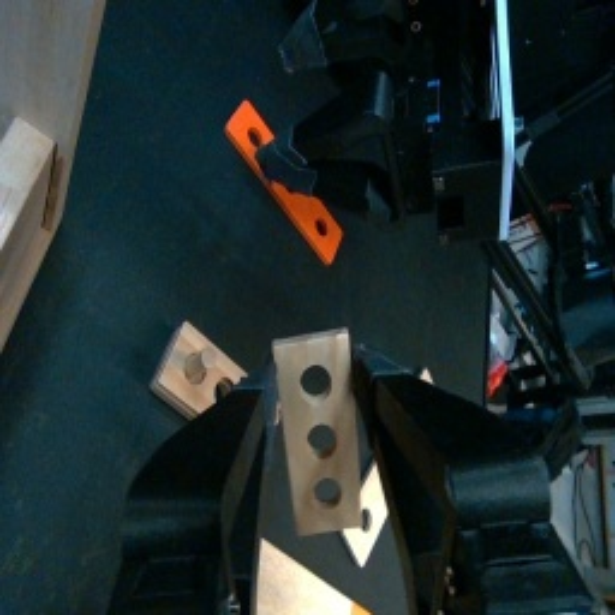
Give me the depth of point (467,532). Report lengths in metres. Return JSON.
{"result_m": 0.072}
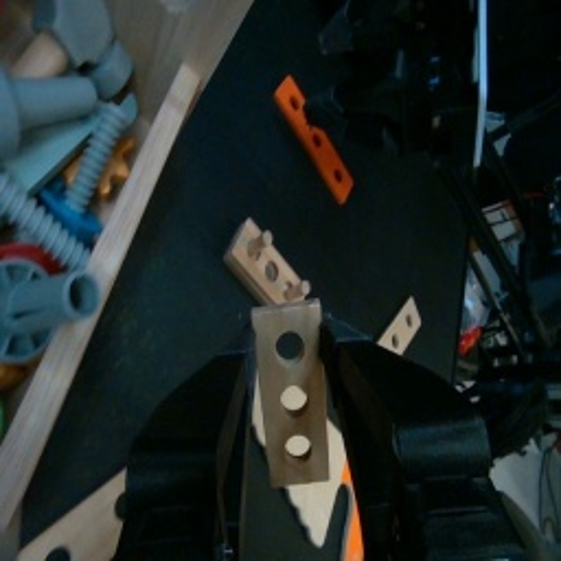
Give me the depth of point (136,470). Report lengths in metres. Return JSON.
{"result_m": 0.069}
